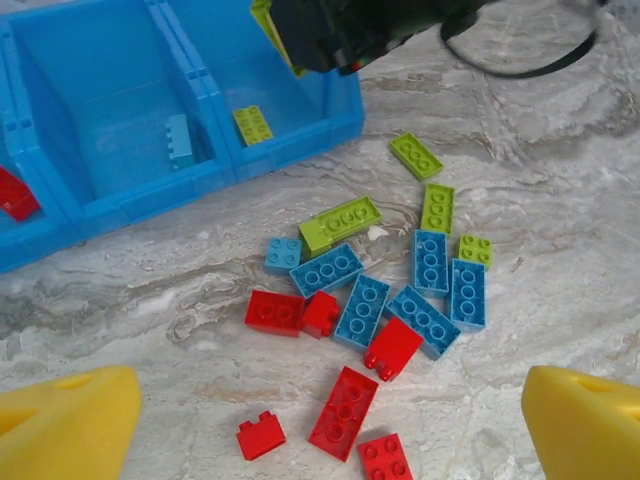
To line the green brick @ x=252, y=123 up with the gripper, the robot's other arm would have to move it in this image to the right.
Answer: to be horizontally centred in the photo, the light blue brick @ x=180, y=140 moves right.
